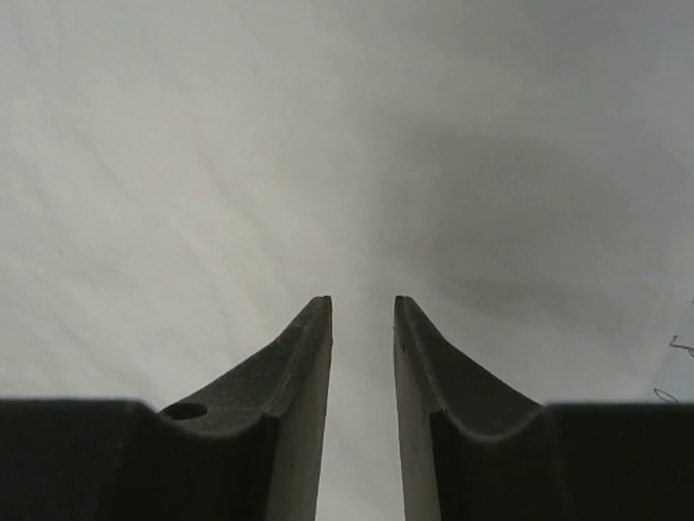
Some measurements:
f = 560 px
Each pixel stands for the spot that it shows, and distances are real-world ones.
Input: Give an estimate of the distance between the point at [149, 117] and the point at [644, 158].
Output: 156 mm
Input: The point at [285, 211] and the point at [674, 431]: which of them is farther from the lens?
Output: the point at [285, 211]
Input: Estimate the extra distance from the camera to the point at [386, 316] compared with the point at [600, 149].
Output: 52 mm
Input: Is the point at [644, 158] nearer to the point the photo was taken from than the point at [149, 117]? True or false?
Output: true
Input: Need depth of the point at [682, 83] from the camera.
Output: 125 mm
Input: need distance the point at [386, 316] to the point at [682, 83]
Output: 111 mm
